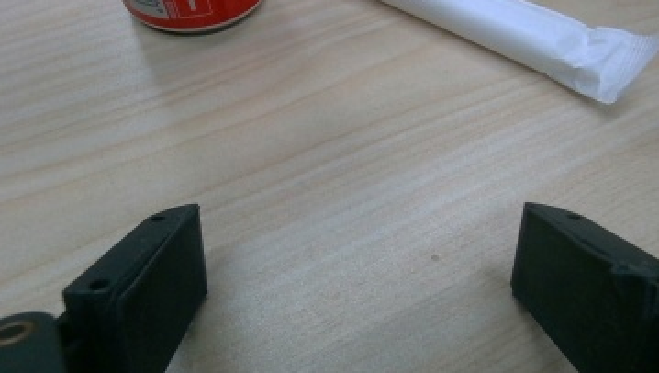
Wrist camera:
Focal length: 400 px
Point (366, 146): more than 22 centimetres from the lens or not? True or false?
False

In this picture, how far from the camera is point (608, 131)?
12.8 centimetres

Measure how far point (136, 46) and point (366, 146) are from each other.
9.2 centimetres

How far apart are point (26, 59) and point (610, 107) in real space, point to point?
20.1 centimetres

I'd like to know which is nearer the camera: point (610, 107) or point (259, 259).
Point (259, 259)

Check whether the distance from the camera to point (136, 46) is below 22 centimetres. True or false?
True

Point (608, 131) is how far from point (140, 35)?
16.5 centimetres

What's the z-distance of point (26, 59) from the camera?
14.1 centimetres

